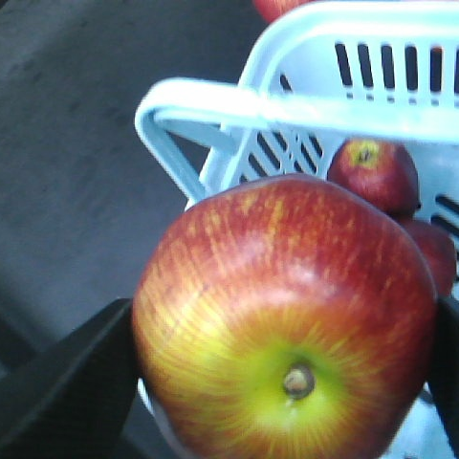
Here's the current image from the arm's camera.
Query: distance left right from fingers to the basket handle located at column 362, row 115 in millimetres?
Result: Right by 29 millimetres
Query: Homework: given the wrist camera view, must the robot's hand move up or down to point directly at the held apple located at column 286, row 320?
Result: Up
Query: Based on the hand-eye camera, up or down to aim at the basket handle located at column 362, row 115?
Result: Up
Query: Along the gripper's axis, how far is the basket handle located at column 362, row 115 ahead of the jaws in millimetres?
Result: 71 millimetres
